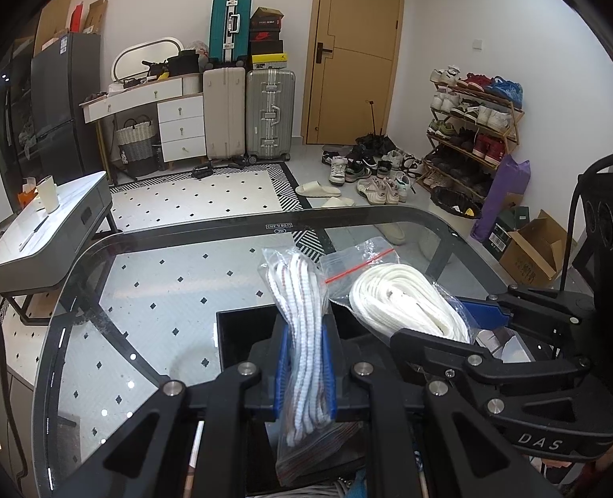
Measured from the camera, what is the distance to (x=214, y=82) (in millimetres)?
1274

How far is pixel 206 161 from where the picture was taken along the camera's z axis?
166.6cm

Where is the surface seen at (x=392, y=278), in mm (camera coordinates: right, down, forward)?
(53, 18, 143)

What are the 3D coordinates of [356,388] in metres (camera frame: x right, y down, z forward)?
(0.017, 0.046, 0.071)

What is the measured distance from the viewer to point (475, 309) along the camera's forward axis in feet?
0.397

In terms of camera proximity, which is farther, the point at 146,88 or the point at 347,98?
the point at 347,98

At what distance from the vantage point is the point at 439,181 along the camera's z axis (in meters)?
1.577

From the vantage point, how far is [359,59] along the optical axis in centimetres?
174.1

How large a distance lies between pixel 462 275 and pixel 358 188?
1.139 metres

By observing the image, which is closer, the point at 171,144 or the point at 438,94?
the point at 438,94

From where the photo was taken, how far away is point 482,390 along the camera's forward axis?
0.064m

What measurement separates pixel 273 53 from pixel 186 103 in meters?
0.710

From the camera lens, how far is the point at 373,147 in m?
2.028

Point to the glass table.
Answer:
[149, 296]

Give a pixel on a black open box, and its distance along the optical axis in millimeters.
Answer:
[244,332], 161 millimeters

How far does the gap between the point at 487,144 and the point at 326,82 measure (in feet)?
4.921

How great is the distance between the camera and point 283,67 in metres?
1.418

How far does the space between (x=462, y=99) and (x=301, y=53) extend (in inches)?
54.34

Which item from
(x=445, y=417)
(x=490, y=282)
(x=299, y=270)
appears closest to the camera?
(x=445, y=417)
